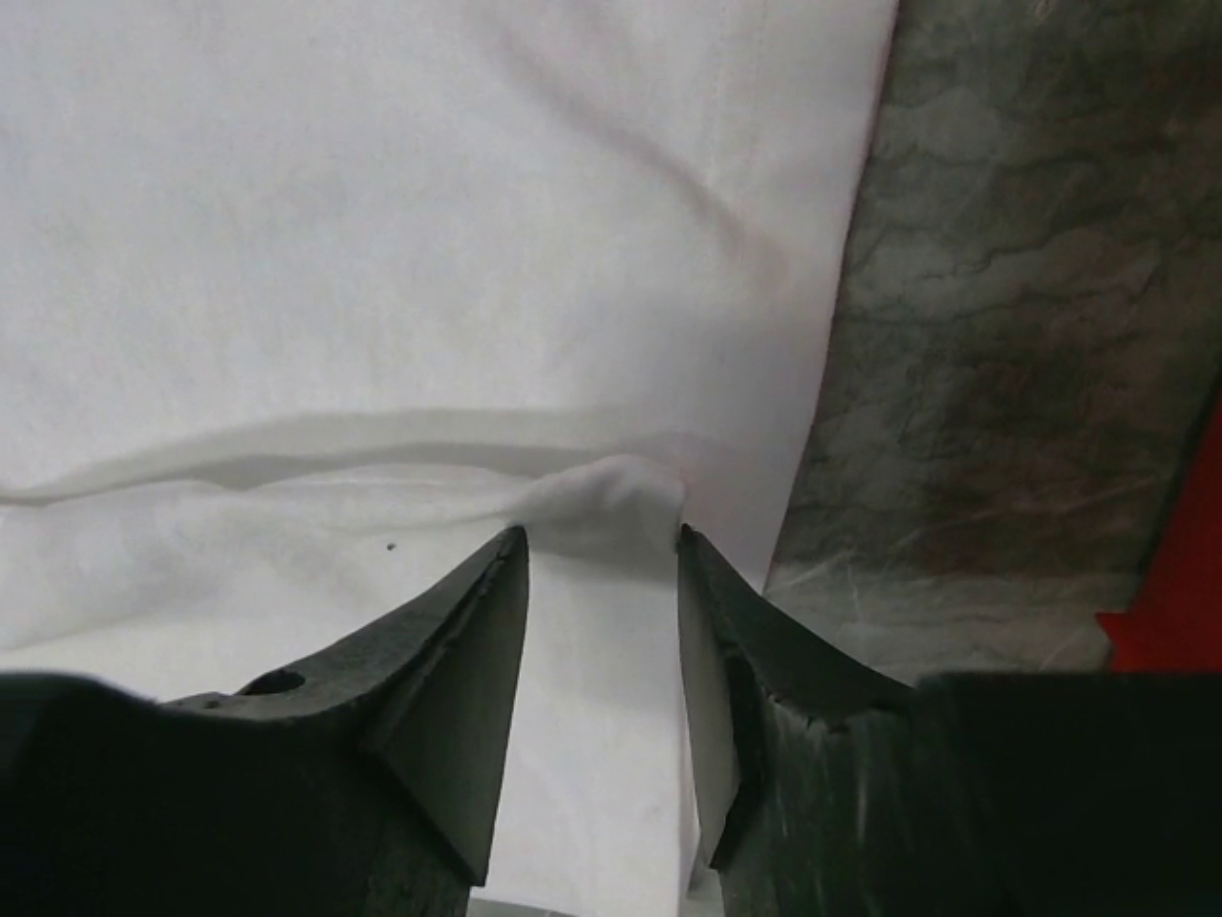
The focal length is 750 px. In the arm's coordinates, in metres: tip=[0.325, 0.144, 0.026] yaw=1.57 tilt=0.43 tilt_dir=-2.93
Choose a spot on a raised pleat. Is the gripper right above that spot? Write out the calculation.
Raised pleat: pixel (608, 488)
Spot straight below the gripper: (604, 527)
Error right in the picture ≈ 0.001 m
Error up in the picture ≈ 0.010 m
Picture right, in the arm's axes = (cos(yaw), sin(yaw)) = (cos(1.57), sin(1.57)) = (0.001, 1.000)
Picture up, in the arm's axes = (-sin(yaw), cos(yaw)) = (-1.000, 0.001)
Move = error right × picture right + error up × picture up = 0.001 × (0.001, 1.000) + 0.010 × (-1.000, 0.001) = (-0.010, 0.001) m
Target = tip + move = (0.325, 0.144) + (-0.010, 0.001) = (0.315, 0.145) m
Distance to move = √((-0.010)² + 0.001²) = 0.010 m
Lined up (within 0.02 m)? 0.010 < 0.02, so yes
